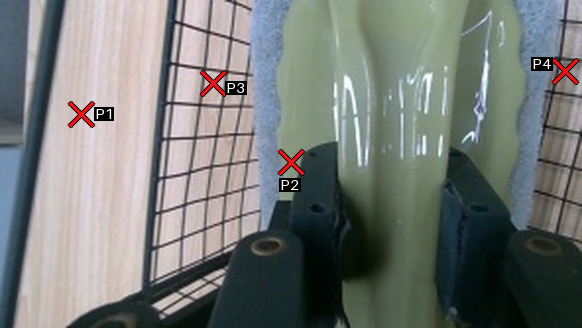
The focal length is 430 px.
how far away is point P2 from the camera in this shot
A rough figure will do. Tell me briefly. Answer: About 11 cm from the camera.
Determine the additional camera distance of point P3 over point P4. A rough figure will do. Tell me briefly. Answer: It's 8 cm farther away.
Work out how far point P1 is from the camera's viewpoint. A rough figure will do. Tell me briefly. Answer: 30 cm from the camera.
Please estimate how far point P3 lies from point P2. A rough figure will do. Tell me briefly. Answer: Best guess: 14 cm.
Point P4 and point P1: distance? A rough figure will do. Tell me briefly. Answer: It's about 28 cm.
